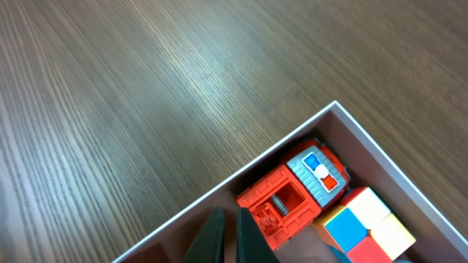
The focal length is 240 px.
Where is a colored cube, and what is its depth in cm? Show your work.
Position in the image: (393, 238)
Edge pixels: (381, 246), (403, 226)
Size in pixels = sqrt((403 - 381)^2 + (246 - 226)^2) = 30 px
Physical size ≈ 2.3 cm
Distance from the camera = focal length * physical size / size in pixels = 240 * 2.3 / 30 = 18.4 cm
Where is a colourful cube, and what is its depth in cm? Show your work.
Position in the image: (361, 201)
Edge pixels: (356, 216), (376, 195)
Size in pixels = sqrt((376 - 356)^2 + (216 - 195)^2) = 29 px
Physical size ≈ 2.3 cm
Distance from the camera = focal length * physical size / size in pixels = 240 * 2.3 / 29 = 19.0 cm
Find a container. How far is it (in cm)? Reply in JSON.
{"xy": [441, 245], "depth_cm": 16.1}
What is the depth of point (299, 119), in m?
0.26
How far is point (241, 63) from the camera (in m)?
0.28
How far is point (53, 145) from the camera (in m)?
0.27
